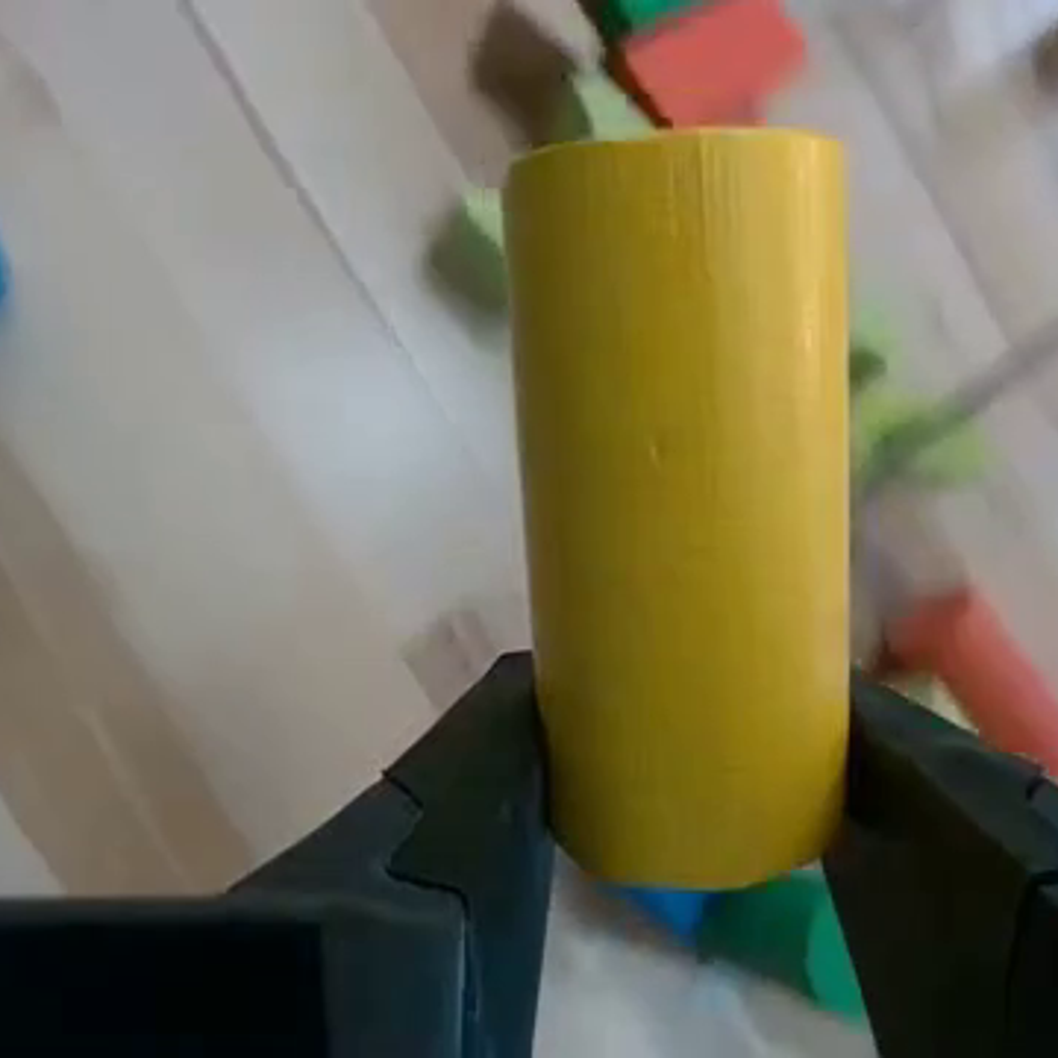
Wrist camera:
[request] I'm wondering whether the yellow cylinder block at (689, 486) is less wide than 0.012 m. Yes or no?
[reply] no
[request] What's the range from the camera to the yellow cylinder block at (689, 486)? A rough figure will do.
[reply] Its depth is about 8 cm.
